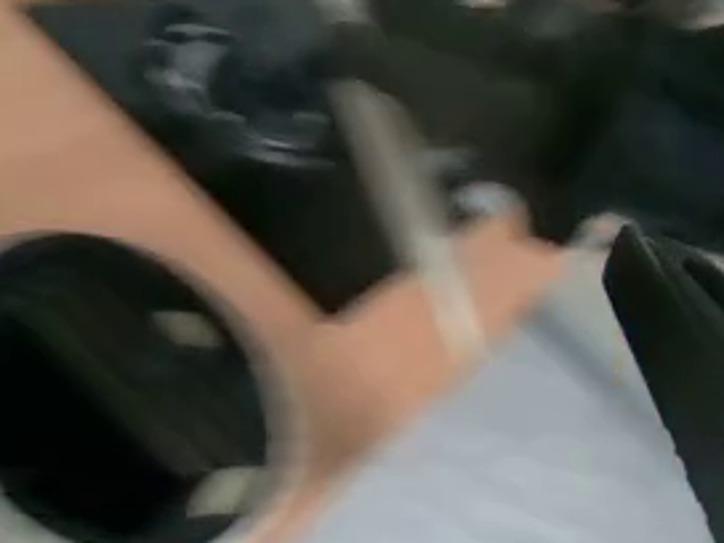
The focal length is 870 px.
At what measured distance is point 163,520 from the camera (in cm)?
28.3

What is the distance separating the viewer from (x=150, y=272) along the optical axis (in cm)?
35.1

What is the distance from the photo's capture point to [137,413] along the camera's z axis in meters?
0.305

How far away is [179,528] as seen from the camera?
28.3 cm

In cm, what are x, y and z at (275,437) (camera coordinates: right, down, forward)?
(-3.3, 6.3, 32.8)

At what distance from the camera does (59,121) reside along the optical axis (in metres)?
0.599

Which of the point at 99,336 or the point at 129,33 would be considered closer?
the point at 99,336

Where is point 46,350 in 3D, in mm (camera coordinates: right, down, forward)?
(-113, 28, 299)

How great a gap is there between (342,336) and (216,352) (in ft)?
0.990

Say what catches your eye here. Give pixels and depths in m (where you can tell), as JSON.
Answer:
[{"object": "holder", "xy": [86, 387], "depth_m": 0.299}, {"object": "spatula", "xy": [376, 105]}]

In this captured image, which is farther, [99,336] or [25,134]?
[25,134]

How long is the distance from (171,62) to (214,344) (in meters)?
0.429

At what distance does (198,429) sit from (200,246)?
1.023ft

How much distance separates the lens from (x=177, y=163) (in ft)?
2.140

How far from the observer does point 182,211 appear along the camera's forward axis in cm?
62.2

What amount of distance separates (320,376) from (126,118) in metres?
0.239

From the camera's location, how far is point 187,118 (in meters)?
0.688
